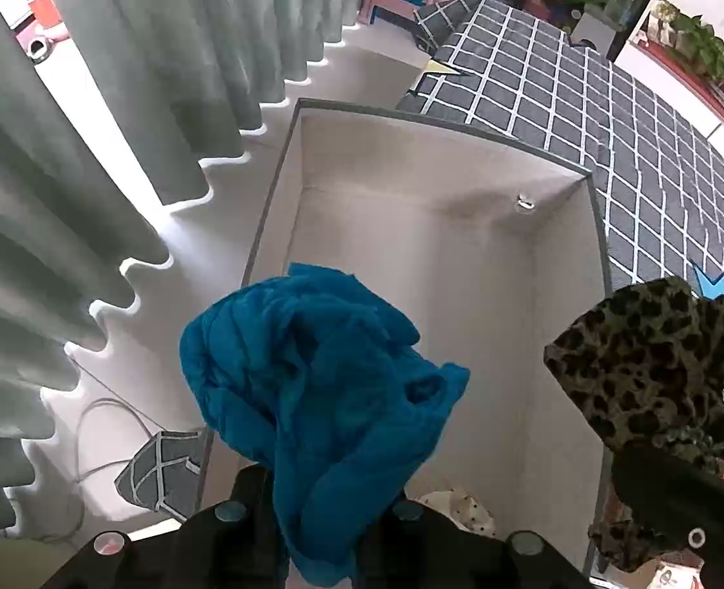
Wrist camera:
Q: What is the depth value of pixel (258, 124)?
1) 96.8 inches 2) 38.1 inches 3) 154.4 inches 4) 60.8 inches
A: 2) 38.1 inches
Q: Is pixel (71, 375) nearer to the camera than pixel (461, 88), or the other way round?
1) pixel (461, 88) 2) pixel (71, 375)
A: 1) pixel (461, 88)
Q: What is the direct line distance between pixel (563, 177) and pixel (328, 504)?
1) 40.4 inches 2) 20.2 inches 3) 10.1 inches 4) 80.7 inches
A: 3) 10.1 inches
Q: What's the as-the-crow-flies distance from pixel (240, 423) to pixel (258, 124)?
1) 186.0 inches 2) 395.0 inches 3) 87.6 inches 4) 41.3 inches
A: 4) 41.3 inches
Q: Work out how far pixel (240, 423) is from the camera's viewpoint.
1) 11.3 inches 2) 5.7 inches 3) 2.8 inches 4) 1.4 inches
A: 3) 2.8 inches
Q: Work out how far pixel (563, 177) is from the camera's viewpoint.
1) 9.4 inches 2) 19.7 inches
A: 1) 9.4 inches
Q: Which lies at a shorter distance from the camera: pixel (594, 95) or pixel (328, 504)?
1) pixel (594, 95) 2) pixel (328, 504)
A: 2) pixel (328, 504)
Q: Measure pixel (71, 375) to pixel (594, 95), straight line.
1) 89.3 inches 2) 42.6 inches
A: 2) 42.6 inches
